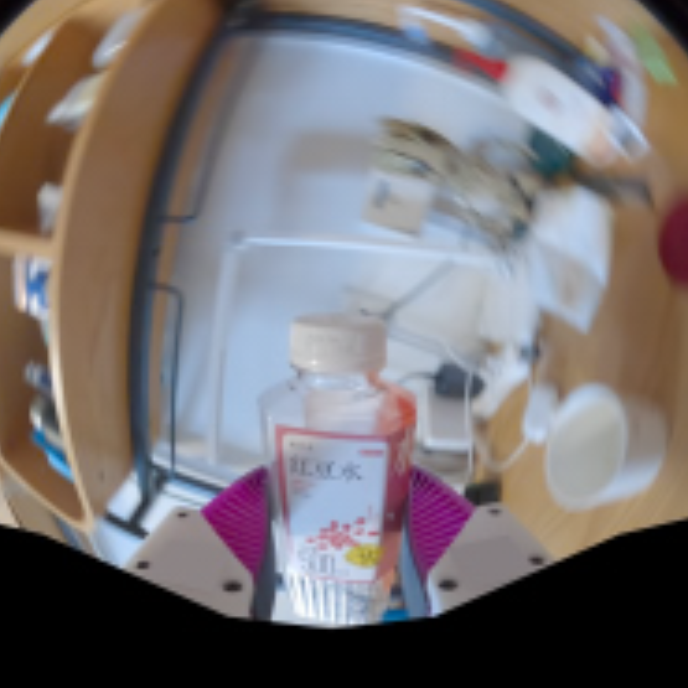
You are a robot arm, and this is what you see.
Comparing point x=444, y=392 and point x=314, y=496, the smaller distance from the camera belongs to point x=314, y=496.
The photo places point x=291, y=87 at a depth of 15.1 in.
The Euclidean distance from point x=135, y=224 to point x=314, y=496 measures 14.2 in.
From the lens, point x=158, y=236 is about 13.0 in away.
The z-distance from the camera to point x=239, y=515 is 4.0 in.
